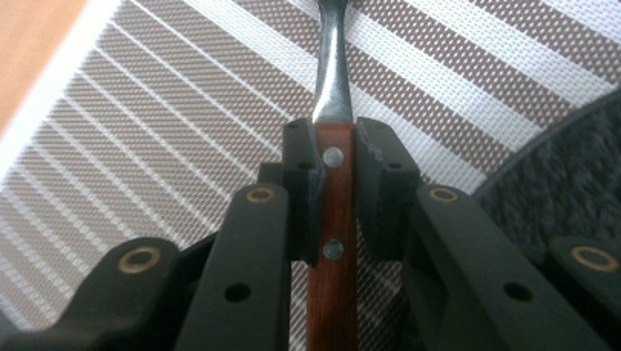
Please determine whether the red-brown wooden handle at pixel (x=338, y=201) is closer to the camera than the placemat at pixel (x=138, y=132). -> yes
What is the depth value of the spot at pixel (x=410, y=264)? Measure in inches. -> The spot at pixel (x=410, y=264) sits about 3.2 in away.
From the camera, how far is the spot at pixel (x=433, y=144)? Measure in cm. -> 11.1 cm.
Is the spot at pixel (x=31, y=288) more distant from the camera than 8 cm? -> yes
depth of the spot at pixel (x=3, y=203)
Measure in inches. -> 5.6 in.
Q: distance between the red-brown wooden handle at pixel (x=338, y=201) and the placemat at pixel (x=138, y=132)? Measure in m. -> Roughly 0.087 m in a straight line.
